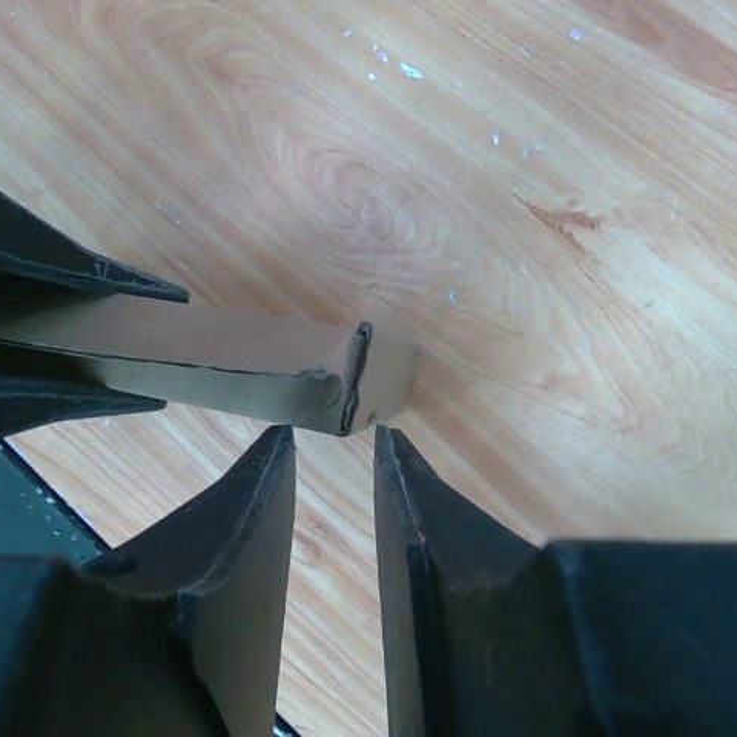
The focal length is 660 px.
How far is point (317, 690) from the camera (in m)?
0.24
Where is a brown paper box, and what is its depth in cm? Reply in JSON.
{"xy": [292, 372], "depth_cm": 13.8}
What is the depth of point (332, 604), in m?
0.24
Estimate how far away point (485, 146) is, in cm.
22.0
